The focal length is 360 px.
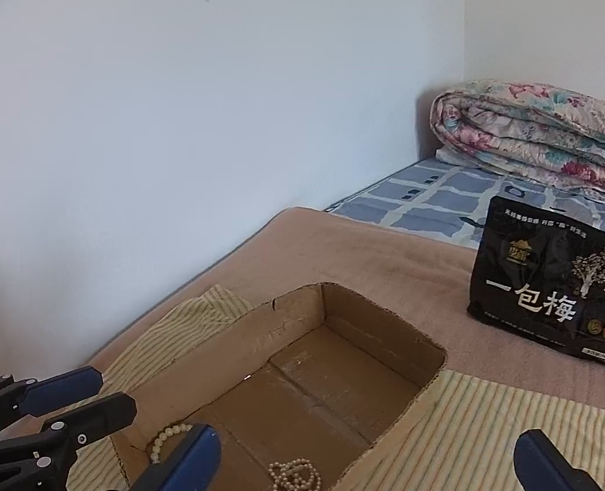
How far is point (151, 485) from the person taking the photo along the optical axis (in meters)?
0.068

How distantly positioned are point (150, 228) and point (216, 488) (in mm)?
358

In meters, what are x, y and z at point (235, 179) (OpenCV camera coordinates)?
(-0.112, -0.112, 0.582)

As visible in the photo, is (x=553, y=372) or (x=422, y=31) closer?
(x=553, y=372)

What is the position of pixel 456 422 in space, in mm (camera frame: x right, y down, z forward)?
(134, 153, 262)

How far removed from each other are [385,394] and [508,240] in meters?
0.216

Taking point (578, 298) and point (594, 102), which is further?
point (594, 102)

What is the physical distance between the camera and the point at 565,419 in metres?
0.232

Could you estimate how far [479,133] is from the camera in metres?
0.961

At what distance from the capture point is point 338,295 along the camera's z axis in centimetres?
35.9

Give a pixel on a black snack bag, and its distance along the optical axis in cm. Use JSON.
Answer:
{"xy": [567, 296], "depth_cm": 30.5}

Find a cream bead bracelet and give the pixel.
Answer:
(166, 435)

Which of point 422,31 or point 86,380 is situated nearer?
point 86,380

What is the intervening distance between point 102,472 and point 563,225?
53.7 cm

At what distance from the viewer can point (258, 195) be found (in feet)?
2.077

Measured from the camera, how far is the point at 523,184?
0.888m

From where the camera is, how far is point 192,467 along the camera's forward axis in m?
0.081

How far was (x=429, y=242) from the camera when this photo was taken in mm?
553

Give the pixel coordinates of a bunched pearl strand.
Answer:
(297, 481)

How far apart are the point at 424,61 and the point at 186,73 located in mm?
858
